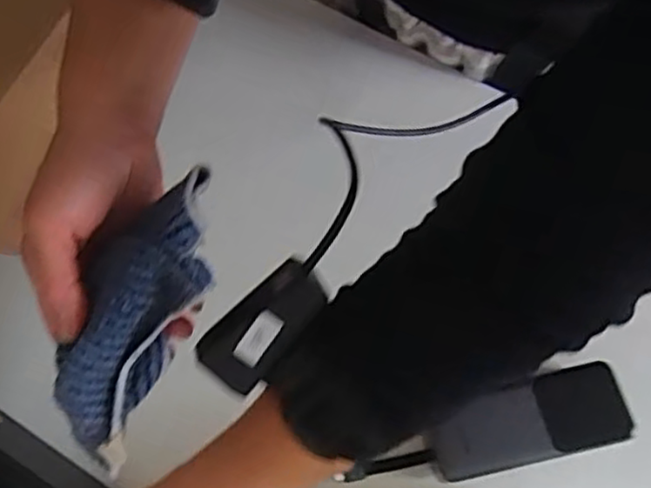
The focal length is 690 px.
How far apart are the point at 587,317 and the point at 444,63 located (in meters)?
0.345

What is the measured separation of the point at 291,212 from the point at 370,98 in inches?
4.63

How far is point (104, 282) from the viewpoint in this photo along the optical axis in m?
0.326

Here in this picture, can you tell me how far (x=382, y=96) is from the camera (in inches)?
23.26

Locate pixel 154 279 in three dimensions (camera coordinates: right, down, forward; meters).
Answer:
(-0.079, 0.016, 0.313)

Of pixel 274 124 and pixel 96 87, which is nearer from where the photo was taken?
pixel 96 87

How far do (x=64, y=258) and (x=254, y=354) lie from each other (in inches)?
3.96

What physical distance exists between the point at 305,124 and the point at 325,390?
12.03 inches

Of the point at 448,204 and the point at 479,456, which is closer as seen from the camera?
the point at 448,204

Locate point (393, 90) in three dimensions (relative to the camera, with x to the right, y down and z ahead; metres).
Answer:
(0.057, -0.130, 0.592)

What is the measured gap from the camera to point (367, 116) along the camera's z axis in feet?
1.940

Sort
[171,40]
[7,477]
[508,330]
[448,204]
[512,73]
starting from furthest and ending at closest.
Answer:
[512,73] → [7,477] → [171,40] → [448,204] → [508,330]

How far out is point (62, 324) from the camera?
1.065ft

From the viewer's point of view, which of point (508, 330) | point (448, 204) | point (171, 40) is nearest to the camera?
point (508, 330)

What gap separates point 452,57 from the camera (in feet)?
1.839

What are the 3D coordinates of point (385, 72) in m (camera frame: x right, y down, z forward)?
(0.050, -0.144, 0.590)

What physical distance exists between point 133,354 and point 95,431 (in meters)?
0.047

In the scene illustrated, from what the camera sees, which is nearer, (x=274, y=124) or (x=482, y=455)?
(x=482, y=455)

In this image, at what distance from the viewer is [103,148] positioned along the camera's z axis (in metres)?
0.337

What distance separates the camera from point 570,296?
292mm

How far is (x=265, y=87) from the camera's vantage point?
0.572 m

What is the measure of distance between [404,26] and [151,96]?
0.849 ft

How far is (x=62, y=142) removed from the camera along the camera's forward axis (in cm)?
33.7
